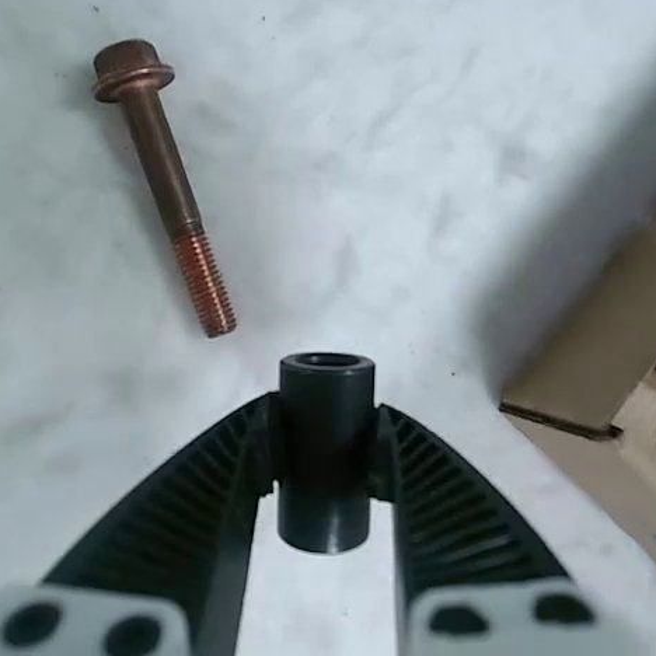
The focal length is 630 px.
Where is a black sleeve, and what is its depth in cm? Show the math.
Location: (325, 461)
Endpoints: (285, 453), (372, 453)
Size in the image = 372 - 285 = 87 px
True size ~ 1.7 cm
Distance from the camera = focal length * true size / size in the image = 630 * 1.7 / 87 = 12.3 cm
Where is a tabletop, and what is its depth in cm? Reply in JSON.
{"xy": [473, 167], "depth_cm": 17.9}
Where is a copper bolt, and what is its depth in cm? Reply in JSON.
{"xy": [166, 180], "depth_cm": 15.5}
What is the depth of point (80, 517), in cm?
15.8
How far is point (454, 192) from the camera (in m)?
0.178
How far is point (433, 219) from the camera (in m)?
0.176
